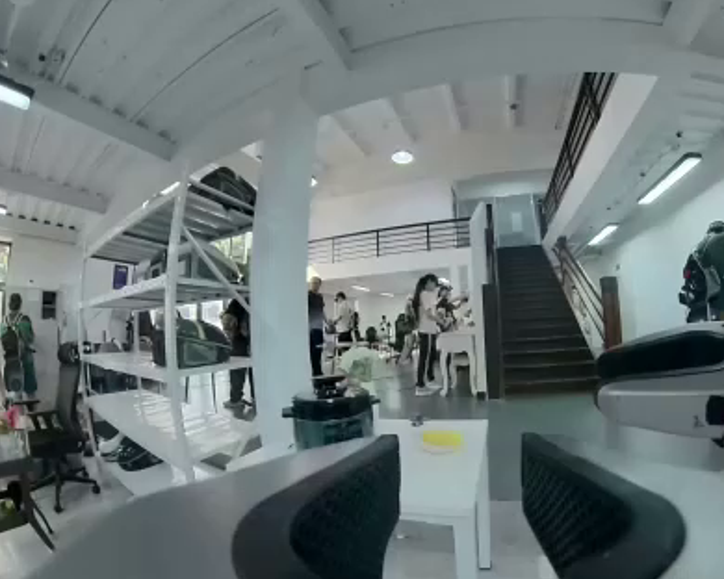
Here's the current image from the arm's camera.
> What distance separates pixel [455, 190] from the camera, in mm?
about 6822 mm
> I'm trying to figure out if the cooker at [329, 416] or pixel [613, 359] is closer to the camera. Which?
pixel [613, 359]
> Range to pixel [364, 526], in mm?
about 74 mm
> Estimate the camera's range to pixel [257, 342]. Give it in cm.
about 160.4 cm
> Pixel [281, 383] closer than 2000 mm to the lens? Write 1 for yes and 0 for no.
1
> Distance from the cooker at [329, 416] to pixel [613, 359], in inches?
about 29.8 in
